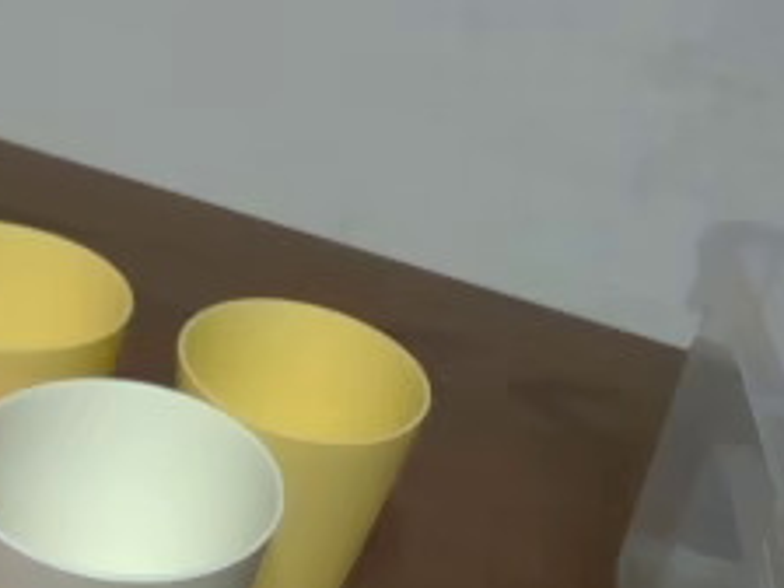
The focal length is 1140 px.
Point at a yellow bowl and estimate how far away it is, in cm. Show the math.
Pixel: (313, 379)
Endpoints: (285, 302), (350, 563)
Span in the image = √((350 − 285)² + (563 − 302)²) = 269 px
True span ≈ 8.5 cm
Distance = focal length × true span ÷ span in the image = 1140 × 8.5 ÷ 269 = 36.0 cm
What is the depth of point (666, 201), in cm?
59.8
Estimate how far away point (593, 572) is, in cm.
43.3
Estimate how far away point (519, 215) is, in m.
0.614
